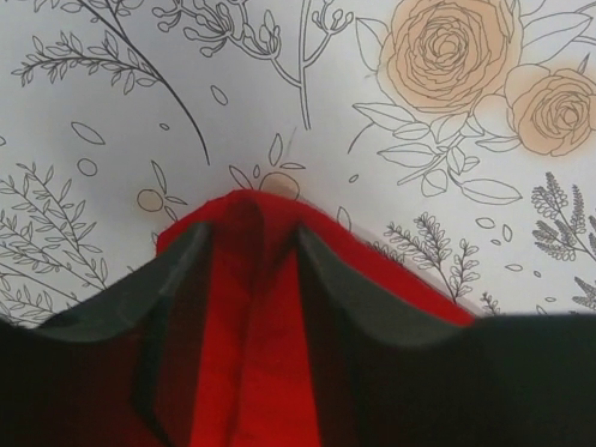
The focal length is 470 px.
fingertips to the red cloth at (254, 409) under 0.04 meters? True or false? False.
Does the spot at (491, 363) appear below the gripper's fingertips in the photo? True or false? True.
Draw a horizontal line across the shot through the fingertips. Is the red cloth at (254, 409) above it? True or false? False.
